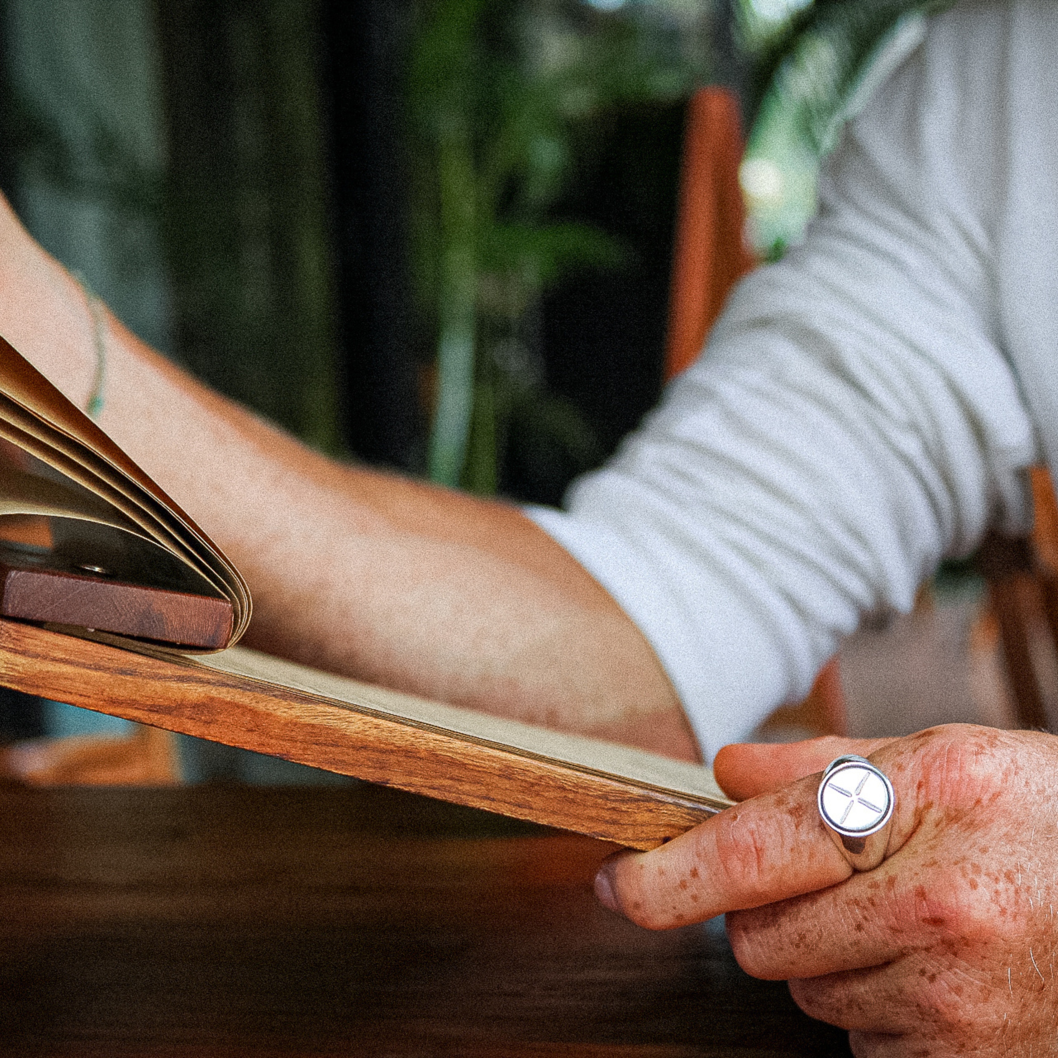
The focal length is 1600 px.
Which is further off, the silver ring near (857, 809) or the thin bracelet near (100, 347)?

The thin bracelet.

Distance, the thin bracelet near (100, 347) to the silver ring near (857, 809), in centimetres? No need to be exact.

Close to 30 cm.

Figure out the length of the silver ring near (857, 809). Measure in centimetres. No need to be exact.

My estimate is 3 cm.

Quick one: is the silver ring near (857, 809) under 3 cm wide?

Yes.

